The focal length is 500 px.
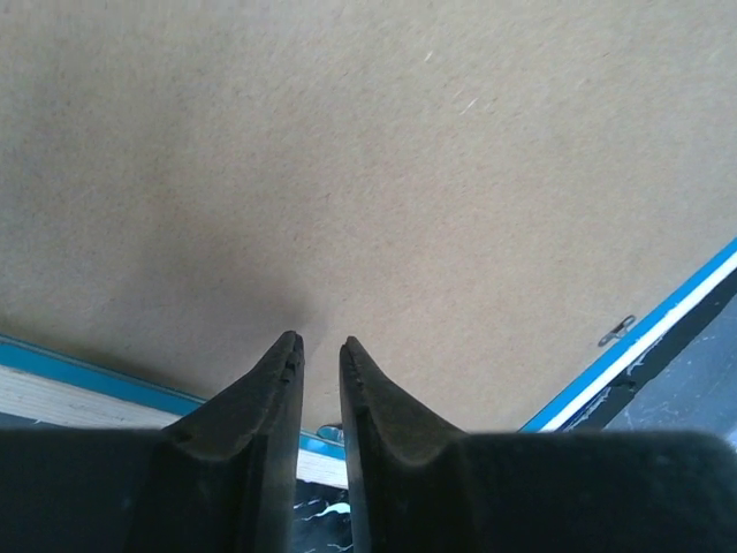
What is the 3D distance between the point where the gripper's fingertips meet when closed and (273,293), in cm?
2.0

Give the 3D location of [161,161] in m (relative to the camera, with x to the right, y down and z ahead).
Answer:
(-0.047, -0.026, 0.110)

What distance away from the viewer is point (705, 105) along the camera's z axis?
19.2cm

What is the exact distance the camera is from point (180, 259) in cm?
12.7

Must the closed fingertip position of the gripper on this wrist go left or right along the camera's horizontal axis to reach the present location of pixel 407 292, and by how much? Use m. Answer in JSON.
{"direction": "right", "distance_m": 0.028}

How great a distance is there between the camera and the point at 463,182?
0.16m

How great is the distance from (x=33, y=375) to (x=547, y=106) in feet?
0.54

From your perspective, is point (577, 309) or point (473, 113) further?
point (577, 309)

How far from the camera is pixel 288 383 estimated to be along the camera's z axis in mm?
103

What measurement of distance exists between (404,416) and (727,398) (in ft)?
1.82

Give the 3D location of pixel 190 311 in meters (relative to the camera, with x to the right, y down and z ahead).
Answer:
(-0.051, 0.010, 0.138)

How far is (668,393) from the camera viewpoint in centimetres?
41.7

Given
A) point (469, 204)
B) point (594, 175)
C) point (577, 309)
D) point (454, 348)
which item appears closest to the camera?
point (469, 204)

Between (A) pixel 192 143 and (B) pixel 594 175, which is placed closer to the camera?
(A) pixel 192 143

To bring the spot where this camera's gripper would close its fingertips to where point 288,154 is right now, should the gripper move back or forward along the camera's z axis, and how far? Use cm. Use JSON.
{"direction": "back", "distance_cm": 2.4}

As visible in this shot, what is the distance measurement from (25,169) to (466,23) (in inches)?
4.29

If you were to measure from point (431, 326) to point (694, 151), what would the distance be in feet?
0.41

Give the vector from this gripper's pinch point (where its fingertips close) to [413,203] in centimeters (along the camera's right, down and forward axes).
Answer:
(2.8, -4.1, 0.5)

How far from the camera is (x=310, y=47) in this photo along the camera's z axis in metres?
0.11

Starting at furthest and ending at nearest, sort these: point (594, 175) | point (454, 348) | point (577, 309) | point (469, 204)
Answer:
point (577, 309), point (454, 348), point (594, 175), point (469, 204)

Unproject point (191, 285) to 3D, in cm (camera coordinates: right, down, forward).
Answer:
(-4.9, 0.2, 13.3)

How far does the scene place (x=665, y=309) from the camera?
0.904 ft

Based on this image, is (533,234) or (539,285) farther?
(539,285)

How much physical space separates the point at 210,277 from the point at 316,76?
2.33 inches

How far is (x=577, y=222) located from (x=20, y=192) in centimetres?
18.3

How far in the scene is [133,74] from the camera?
0.10 meters

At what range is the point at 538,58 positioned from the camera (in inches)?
5.69
